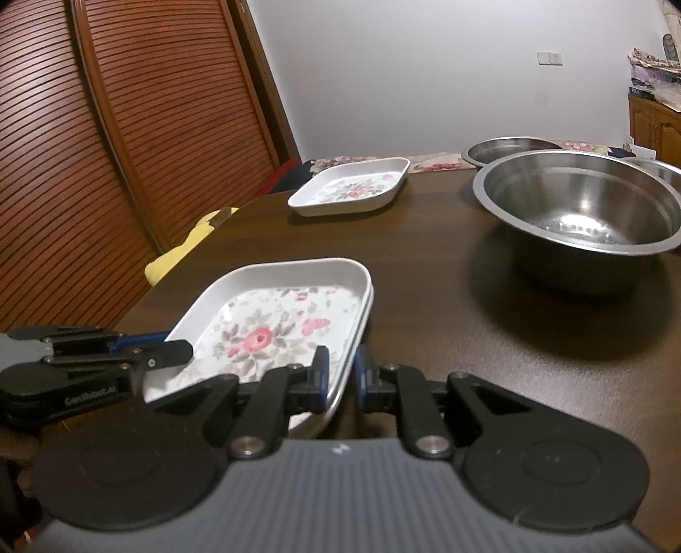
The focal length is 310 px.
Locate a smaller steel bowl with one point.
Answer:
(511, 149)

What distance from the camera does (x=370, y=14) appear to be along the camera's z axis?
152.0 cm

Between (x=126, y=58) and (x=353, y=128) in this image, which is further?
(x=353, y=128)

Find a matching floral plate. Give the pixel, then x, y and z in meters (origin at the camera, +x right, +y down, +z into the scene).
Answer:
(353, 189), at (0.016, -0.122, 0.418)

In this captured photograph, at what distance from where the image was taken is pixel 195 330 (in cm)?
20.3

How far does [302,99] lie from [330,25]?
63.3 centimetres

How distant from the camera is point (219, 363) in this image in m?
0.179

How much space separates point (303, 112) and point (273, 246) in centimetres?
220.8

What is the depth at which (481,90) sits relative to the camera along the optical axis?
162.6 cm

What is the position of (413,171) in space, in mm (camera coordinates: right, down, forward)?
(290, -444, 1220)

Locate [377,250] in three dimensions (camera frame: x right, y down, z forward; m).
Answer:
(0.032, -0.026, 0.281)

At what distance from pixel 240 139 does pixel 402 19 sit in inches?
55.42

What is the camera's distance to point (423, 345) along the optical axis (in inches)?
7.10

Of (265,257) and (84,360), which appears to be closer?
(84,360)

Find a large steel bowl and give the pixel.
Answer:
[583,209]

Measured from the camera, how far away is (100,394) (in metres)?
0.121

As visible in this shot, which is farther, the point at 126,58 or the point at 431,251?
the point at 126,58

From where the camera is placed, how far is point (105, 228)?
69.1 cm

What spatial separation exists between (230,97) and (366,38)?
122.6 centimetres

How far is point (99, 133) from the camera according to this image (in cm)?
62.2
